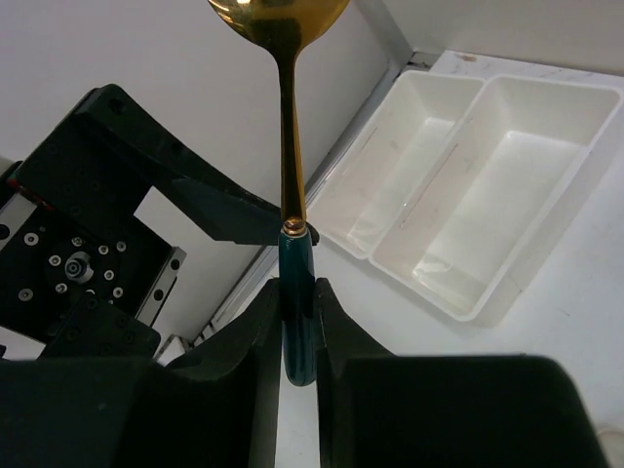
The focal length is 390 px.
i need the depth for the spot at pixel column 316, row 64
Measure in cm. 71.0 centimeters
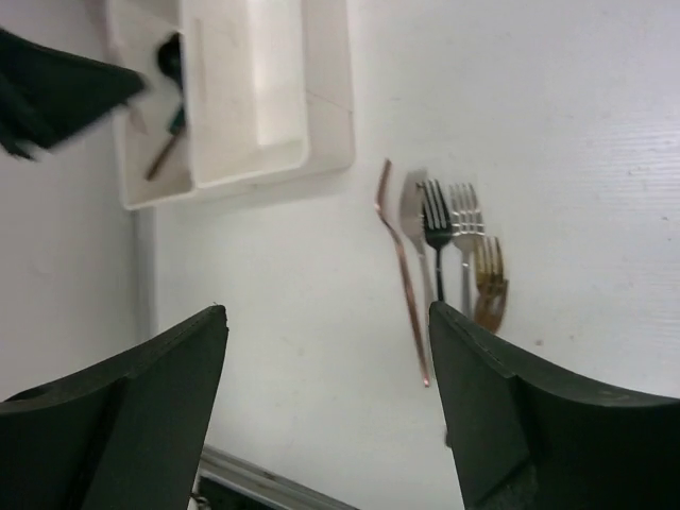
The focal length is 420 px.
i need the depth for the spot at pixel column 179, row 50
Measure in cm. 52.0 centimeters
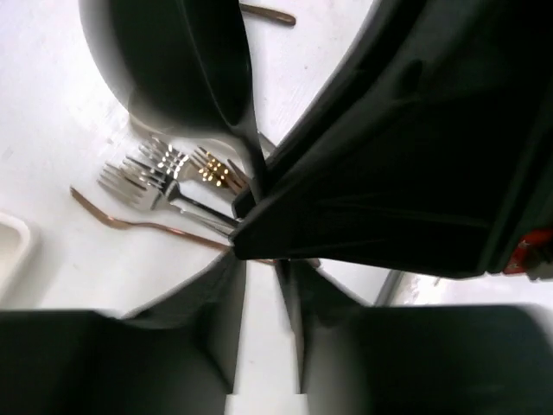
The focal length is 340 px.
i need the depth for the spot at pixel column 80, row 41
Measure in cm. 31.2 centimeters
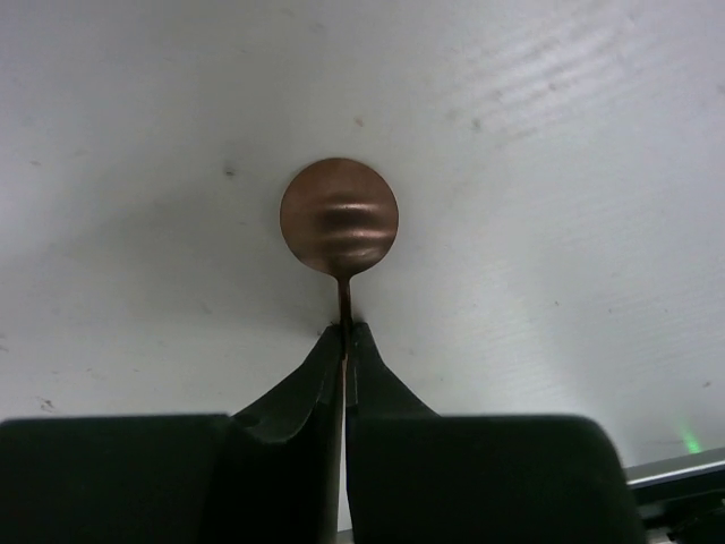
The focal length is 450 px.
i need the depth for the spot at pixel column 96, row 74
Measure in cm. 9.0 centimeters
